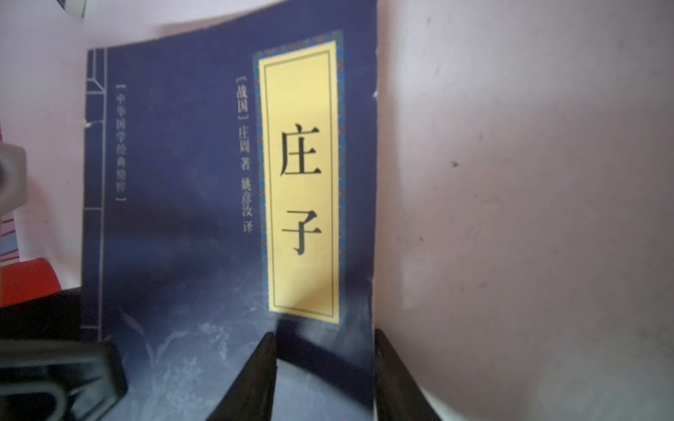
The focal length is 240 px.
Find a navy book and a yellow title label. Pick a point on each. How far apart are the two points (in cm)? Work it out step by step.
Navy book: at (228, 233), depth ≈ 10.6 cm
Yellow title label: at (298, 75), depth ≈ 8.8 cm
Offset across the image ≈ 6.6 cm
Depth offset = 10.6 - 8.8 = 1.8 cm
Distance = √(offset across the image² + depth offset²) = √(6.6² + 1.8²) = 6.8 cm
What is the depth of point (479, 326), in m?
0.08
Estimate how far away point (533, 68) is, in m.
0.07
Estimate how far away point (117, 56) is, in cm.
11.7
